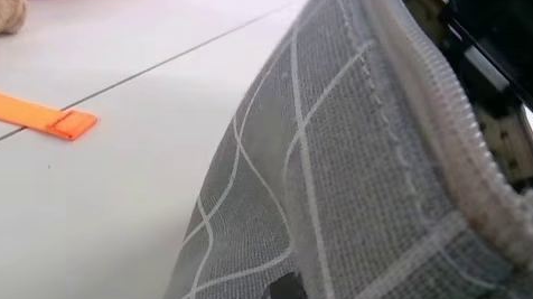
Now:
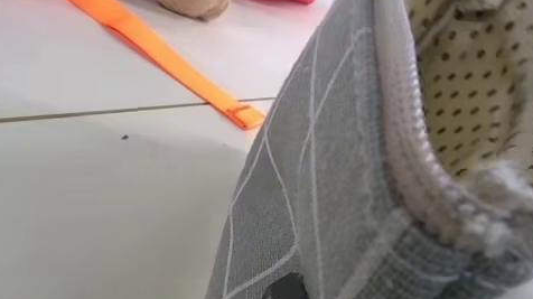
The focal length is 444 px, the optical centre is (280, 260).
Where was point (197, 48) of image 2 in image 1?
[3, 70]
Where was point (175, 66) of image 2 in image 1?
out of view
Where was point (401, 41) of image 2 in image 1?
moved
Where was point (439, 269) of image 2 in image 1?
on the gripper
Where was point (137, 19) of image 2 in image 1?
out of view
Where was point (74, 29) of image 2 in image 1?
out of view
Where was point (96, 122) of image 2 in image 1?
out of view
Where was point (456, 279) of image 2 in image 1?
on the gripper
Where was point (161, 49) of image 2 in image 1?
out of view
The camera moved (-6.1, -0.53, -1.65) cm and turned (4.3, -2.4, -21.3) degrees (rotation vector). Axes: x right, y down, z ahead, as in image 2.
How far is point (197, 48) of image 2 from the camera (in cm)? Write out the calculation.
Match in image 1: (3, 70)
Lens distortion: too large to triangulate
Depth ≈ 34.6 cm
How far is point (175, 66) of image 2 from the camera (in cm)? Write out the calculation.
Match in image 1: out of view, so can't triangulate
Depth ≈ 31.5 cm
